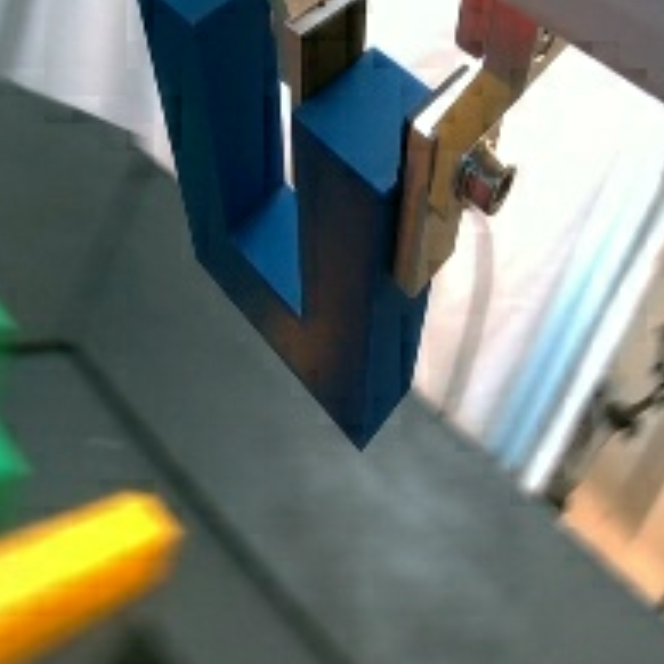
(1) Depth-wise, how much farther is the point at [114, 467] than the point at [152, 545], in millimeters? Roughly is fine. Reply in plain English.
Solution: by 92 millimeters
(2) Depth-wise, how much farther is the point at [302, 597] than the point at [131, 590], in millimeters? Roughly is fine. Reply in plain English.
Solution: by 80 millimeters
(3) What's the depth to the point at [241, 521], in millimeters? Roughly is fine. Reply in plain English.
Solution: Around 496 millimeters.
(4) Find the depth of the point at [8, 217]. Answer in millimeters. Roughly is fine. Reply in plain English.
Solution: 521 millimeters.
